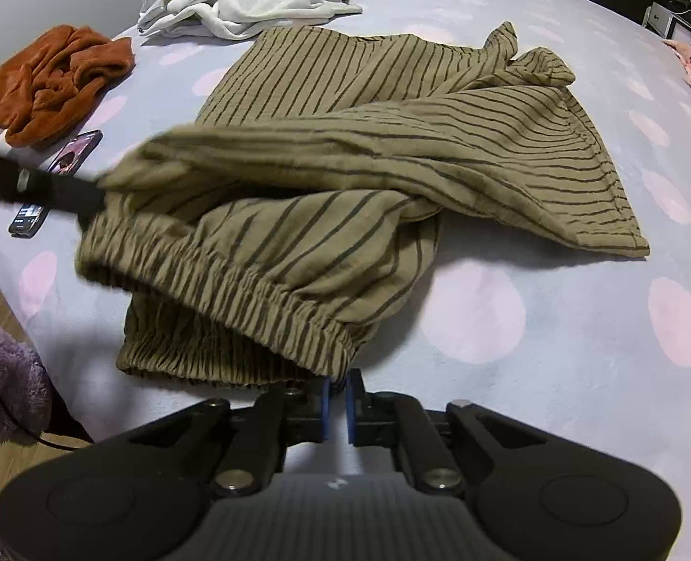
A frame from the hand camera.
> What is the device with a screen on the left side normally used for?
It is normally used for making calls, sending messages and running apps.
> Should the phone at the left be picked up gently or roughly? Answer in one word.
Gently
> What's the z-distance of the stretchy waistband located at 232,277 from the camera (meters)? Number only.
0.129
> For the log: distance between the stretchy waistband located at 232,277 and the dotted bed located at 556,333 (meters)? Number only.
0.190
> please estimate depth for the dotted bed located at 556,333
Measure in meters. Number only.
0.192
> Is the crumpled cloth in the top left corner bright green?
No, the crumpled cloth in the top left corner is rusty orange-brown.
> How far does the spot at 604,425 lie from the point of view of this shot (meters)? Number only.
0.160
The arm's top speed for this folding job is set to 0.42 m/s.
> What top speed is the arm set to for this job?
The arm's top speed is set to 0.42 m/s.
